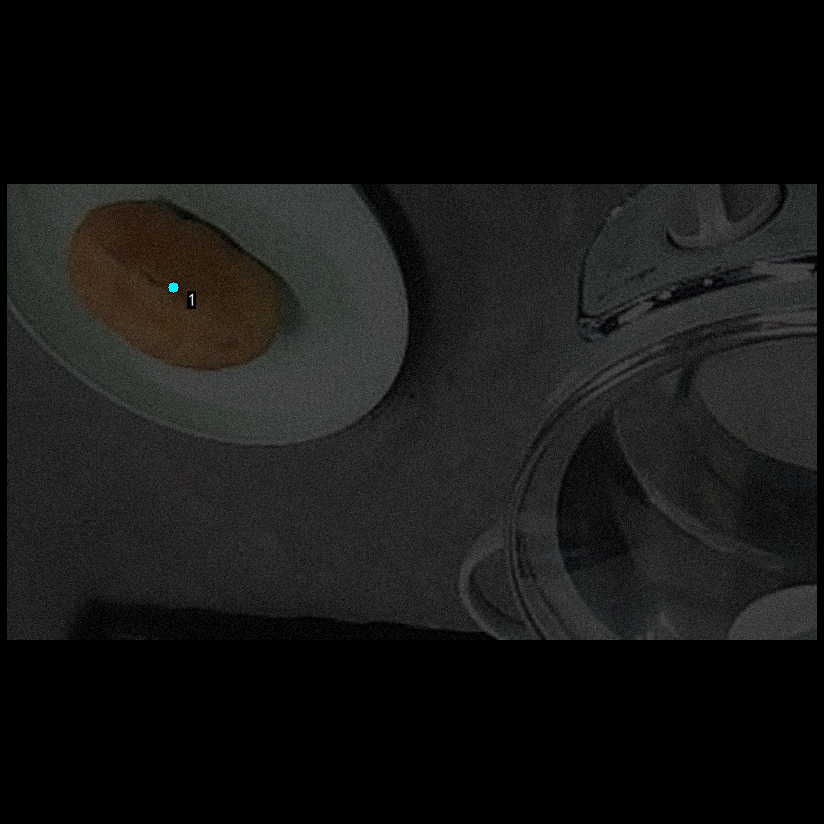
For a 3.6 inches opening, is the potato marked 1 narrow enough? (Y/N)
Y
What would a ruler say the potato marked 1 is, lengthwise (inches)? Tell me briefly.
Looks like 3.7 inches.
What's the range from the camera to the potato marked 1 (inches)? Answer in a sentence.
Its depth is about 21.0 inches.
